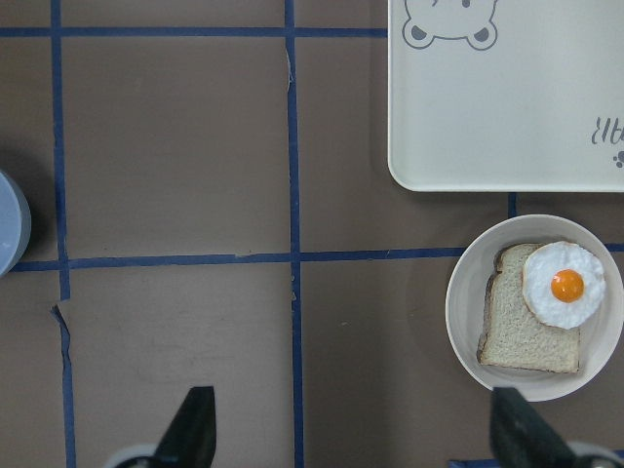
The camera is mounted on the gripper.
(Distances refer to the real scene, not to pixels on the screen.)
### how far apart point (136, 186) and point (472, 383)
About 428 millimetres.

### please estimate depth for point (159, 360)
About 488 millimetres.

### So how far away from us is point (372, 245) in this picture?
About 494 millimetres.

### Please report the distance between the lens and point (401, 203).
About 492 millimetres.

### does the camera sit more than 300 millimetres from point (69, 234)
Yep.

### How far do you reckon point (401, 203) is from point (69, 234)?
About 348 millimetres.

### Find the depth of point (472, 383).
About 521 millimetres.

